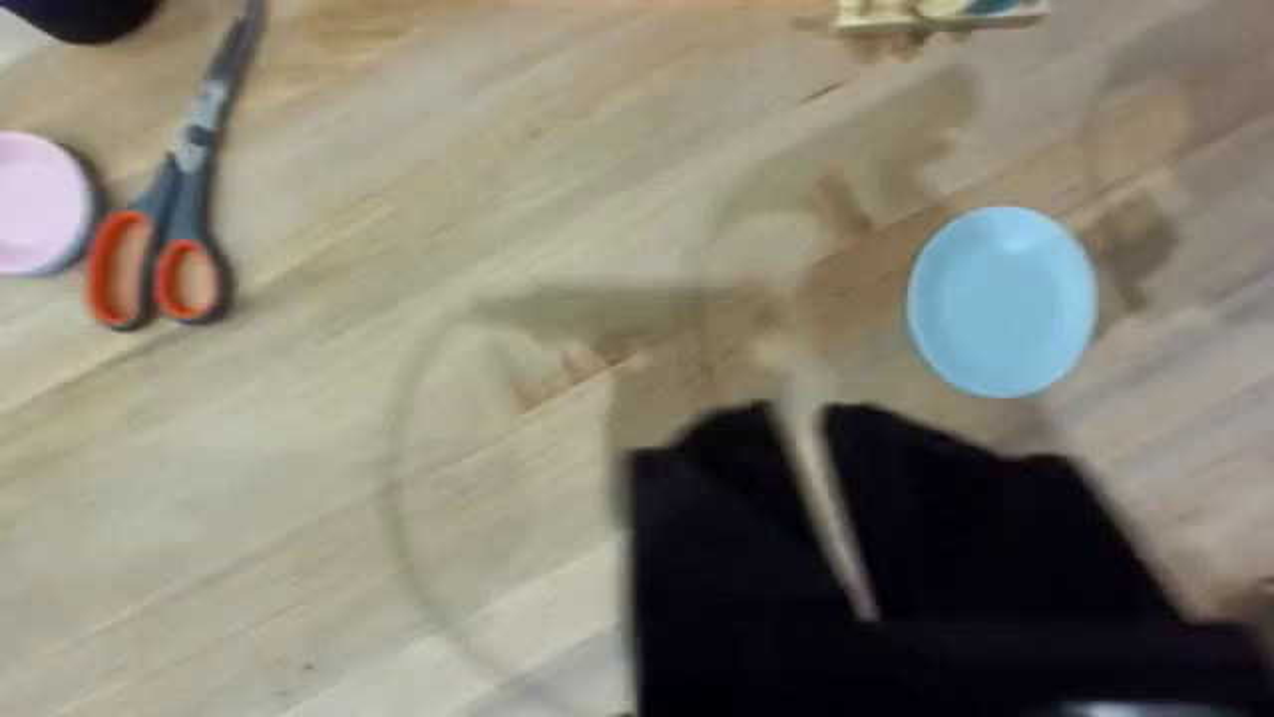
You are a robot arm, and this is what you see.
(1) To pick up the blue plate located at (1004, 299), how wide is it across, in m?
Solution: 0.117 m.
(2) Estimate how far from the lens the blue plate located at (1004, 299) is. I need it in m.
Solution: 0.438 m.
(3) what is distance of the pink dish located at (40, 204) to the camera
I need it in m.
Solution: 0.413 m.
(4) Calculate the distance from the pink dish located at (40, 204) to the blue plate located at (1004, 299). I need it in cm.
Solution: 56.5 cm.
